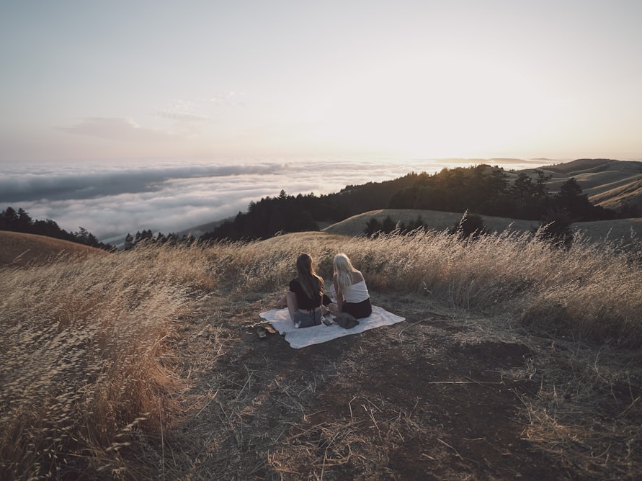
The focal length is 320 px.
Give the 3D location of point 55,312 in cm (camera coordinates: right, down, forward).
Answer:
(-332, 91, 395)

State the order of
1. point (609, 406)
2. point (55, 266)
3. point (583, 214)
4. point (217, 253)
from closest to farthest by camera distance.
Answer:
point (609, 406)
point (55, 266)
point (217, 253)
point (583, 214)

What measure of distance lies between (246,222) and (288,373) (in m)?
67.1

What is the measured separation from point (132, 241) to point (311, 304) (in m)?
8.82

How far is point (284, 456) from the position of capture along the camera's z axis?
99.1 inches

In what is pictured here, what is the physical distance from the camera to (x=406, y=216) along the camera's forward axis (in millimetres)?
39439

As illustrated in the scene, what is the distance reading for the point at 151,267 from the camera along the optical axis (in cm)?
757

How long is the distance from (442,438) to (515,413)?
0.82 m

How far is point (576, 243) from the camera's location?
7.01 meters

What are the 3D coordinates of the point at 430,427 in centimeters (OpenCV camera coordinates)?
(95, 162, 280)

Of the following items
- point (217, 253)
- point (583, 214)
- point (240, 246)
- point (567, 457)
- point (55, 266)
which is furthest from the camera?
point (583, 214)

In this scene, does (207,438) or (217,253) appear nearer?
(207,438)

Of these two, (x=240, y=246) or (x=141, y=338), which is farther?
(x=240, y=246)

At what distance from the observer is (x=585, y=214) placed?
37.9m

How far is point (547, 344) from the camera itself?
166 inches

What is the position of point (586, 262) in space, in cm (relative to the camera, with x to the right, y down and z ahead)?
(499, 42, 612)

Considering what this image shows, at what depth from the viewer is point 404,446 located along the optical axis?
259cm

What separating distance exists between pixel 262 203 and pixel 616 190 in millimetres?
68213

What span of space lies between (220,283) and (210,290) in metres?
0.59

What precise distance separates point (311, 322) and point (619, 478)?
11.3 ft

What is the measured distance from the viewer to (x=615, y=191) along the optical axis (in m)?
58.8

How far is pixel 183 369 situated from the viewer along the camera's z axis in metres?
3.79

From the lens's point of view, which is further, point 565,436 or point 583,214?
point 583,214
